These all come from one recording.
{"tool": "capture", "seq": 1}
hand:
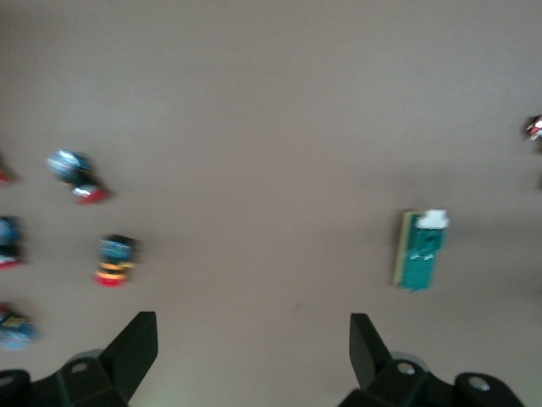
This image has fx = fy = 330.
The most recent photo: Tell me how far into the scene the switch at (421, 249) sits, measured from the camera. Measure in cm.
About 49.6 cm.
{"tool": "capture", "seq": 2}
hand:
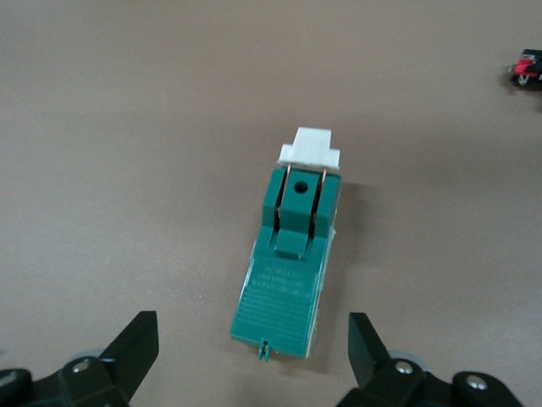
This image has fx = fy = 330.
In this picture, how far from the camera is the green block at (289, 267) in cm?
About 19.4 cm.
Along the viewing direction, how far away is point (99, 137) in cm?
About 30.0 cm.
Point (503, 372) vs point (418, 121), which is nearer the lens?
Point (503, 372).
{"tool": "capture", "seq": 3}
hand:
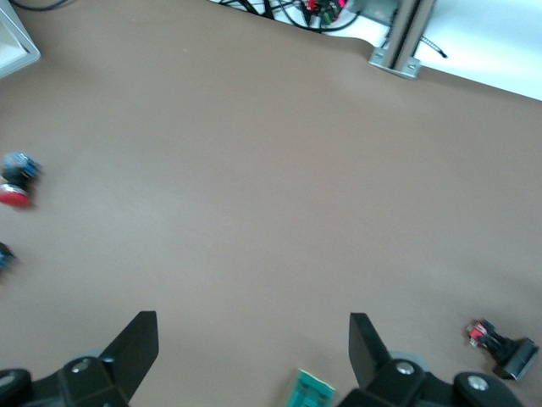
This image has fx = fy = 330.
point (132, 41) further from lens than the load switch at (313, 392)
Yes.
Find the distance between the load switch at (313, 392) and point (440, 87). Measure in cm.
About 50.6 cm.
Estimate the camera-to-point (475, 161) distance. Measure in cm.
About 49.6 cm.
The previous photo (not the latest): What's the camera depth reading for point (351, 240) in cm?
About 22.9 cm.
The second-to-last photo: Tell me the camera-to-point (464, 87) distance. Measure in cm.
About 28.3 cm.
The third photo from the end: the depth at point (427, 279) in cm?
About 51.7 cm.
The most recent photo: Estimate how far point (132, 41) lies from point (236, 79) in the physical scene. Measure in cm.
About 22.5 cm.
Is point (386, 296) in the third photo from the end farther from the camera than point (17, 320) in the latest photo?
Yes.
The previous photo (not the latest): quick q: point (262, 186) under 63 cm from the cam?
Yes.
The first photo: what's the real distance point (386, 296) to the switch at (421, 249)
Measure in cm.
About 10.8 cm.
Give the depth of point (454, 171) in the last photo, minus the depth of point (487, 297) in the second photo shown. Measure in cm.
28.9 cm.
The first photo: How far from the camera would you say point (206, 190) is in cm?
About 50.7 cm.
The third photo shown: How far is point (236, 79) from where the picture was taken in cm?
About 57.0 cm.
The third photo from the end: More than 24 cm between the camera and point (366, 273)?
Yes.
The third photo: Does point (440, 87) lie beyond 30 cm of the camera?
Yes.
